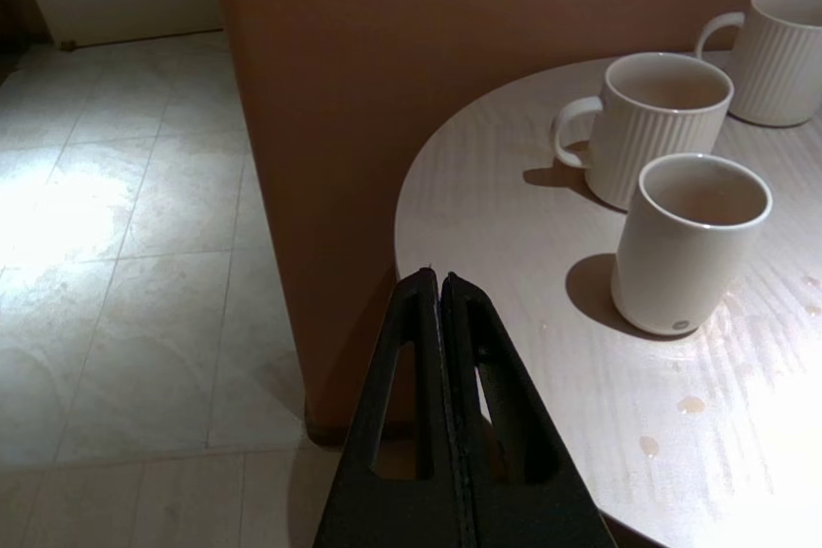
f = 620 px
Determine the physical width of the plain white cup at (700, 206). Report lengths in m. About 0.070m across.
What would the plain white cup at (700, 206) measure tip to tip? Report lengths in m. Roughly 0.116m at its longest.
